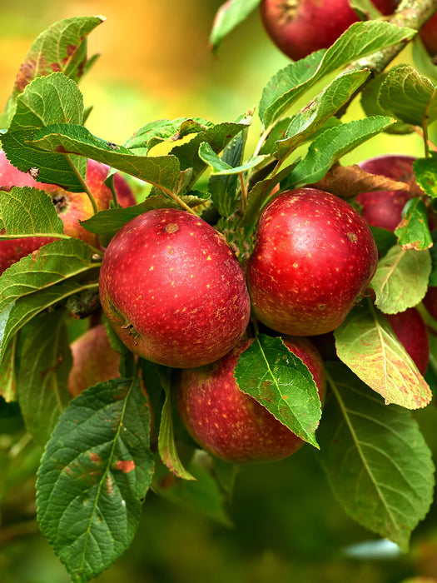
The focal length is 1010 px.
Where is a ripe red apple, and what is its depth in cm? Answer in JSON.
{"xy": [173, 290], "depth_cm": 42.2}
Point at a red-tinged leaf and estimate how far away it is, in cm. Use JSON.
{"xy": [380, 359], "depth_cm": 44.9}
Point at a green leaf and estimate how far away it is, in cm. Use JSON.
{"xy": [374, 459], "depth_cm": 50.5}
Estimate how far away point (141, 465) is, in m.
0.472
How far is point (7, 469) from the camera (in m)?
0.661
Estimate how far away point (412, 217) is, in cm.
47.7
